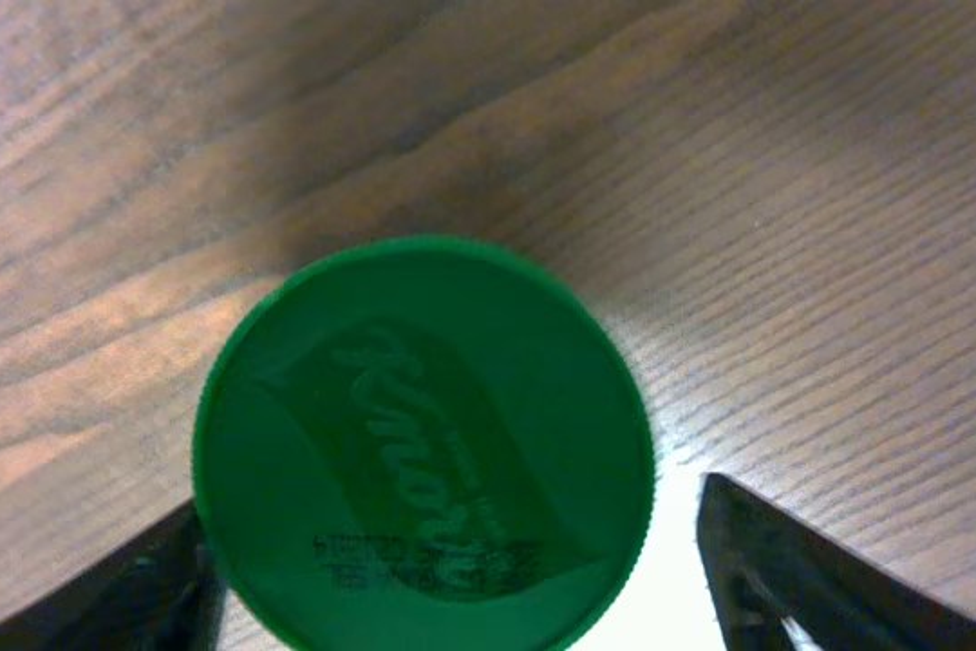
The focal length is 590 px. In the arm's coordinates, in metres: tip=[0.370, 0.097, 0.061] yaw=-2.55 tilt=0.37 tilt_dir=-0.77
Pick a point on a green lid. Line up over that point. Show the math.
Green lid: at (423, 458)
Going straight down, the gripper lands at: (450, 538)
Offset right in the image ≈ -0.001 m
Offset up in the image ≈ 0.018 m
Image right, in the arm's axes = (cos(yaw), sin(yaw)) = (cos(-2.55), sin(-2.55)) = (-0.830, -0.558)
Image up, in the arm's axes = (-sin(yaw), cos(yaw)) = (0.558, -0.830)
Move = offset right · image right + offset up · image up = -0.001 · (-0.830, -0.558) + 0.018 · (0.558, -0.830) = (0.011, -0.014) m
New position = tip + move = (0.370, 0.097) + (0.011, -0.014) = (0.381, 0.083) m
Length of the move = √(0.011² + (-0.014)²) = 0.018 m
Lined up before moving (within 0.02 m)? 0.018 < 0.02, so yes
